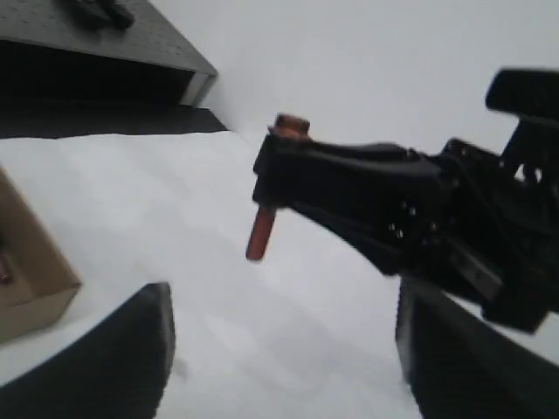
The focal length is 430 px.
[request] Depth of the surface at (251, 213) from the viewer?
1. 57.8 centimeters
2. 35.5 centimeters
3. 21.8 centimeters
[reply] 1
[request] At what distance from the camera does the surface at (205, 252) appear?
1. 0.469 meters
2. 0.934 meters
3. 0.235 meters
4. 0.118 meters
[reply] 1
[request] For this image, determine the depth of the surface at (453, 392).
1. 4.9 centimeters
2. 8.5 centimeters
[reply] 2
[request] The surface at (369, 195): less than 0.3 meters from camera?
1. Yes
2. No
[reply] 1
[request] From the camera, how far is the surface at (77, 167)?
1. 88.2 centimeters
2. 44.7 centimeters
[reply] 2
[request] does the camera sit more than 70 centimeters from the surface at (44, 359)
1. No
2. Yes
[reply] 1
